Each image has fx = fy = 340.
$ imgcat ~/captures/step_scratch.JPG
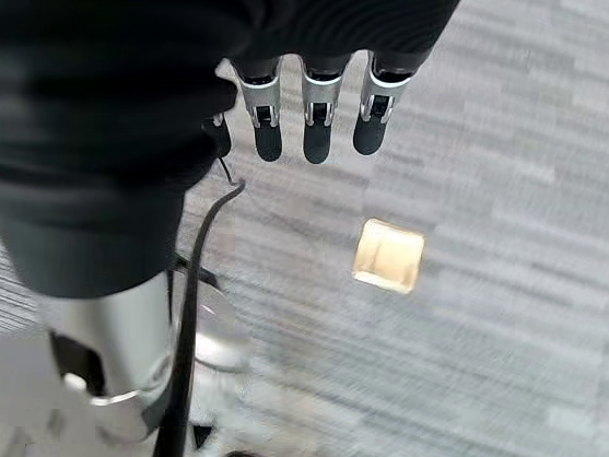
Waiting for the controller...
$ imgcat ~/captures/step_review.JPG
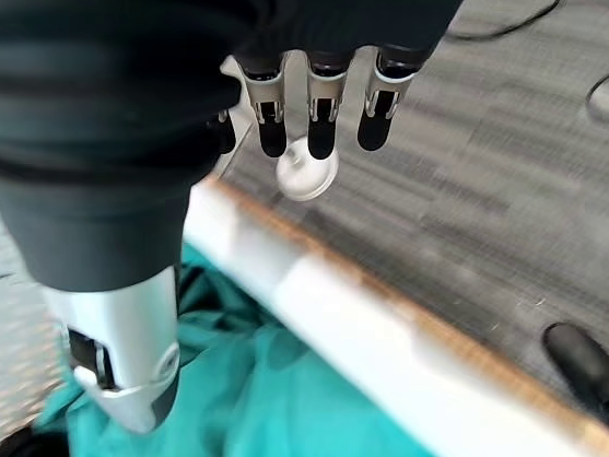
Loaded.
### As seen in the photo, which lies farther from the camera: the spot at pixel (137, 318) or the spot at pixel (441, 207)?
spot at pixel (441, 207)

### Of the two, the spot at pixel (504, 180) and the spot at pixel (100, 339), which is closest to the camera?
spot at pixel (100, 339)

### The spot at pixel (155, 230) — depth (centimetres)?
5.9

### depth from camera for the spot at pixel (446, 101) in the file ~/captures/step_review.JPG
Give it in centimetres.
63.9

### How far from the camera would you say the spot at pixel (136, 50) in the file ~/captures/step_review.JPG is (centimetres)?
4.4

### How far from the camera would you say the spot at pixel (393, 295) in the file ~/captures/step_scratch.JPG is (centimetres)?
58.8

